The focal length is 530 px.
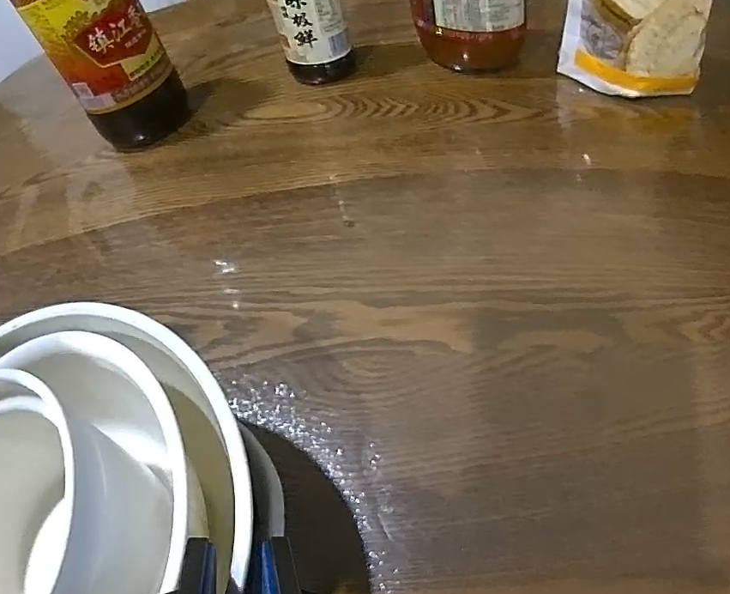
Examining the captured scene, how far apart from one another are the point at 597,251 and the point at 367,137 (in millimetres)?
135

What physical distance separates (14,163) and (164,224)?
192 mm

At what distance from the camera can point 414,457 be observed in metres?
0.184

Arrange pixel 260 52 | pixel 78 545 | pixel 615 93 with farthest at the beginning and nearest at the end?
pixel 260 52
pixel 615 93
pixel 78 545

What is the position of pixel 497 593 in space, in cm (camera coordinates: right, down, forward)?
(4.9, 9.4, 15.3)

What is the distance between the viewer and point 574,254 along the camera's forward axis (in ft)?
0.760

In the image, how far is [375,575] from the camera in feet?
0.526

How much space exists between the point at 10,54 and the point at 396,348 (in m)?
1.349

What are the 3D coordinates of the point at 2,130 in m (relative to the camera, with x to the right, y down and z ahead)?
(-0.311, -0.172, 0.385)

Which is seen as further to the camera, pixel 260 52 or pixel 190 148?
pixel 260 52

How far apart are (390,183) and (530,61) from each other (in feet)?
0.530

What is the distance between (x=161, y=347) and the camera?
0.435 feet

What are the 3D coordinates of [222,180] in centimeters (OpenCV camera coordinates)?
(-7.5, -6.6, 28.2)

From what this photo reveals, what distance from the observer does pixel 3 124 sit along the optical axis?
0.391m

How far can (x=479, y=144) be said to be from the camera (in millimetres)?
278

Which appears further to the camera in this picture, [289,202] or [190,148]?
[190,148]

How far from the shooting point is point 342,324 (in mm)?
220

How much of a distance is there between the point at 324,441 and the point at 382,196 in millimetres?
128

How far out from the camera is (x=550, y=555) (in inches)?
6.27

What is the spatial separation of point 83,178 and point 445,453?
27.9 centimetres

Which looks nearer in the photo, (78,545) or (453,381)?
(78,545)

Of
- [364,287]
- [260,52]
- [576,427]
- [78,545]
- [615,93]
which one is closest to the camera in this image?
[78,545]

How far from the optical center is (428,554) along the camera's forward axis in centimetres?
16.3
